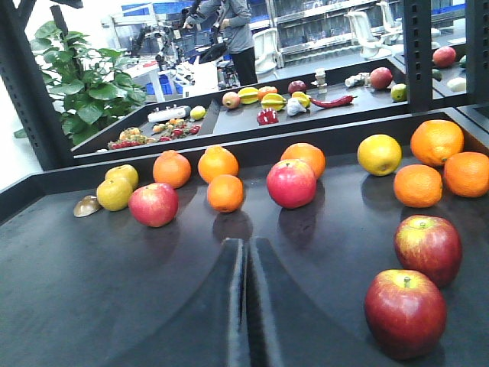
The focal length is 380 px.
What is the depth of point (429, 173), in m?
0.61
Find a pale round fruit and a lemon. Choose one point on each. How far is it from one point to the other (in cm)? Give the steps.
Pale round fruit: at (126, 171), depth ≈ 97.7 cm
Lemon: at (379, 153), depth ≈ 74.0 cm
Offset across the image ≈ 56.6 cm
Depth offset = 97.7 - 74.0 = 23.7 cm
Total distance = sqrt(offset across the image^2 + depth offset^2) = sqrt(56.6^2 + 23.7^2) = 61.4 cm
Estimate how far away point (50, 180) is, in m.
1.11
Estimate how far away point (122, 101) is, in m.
2.60
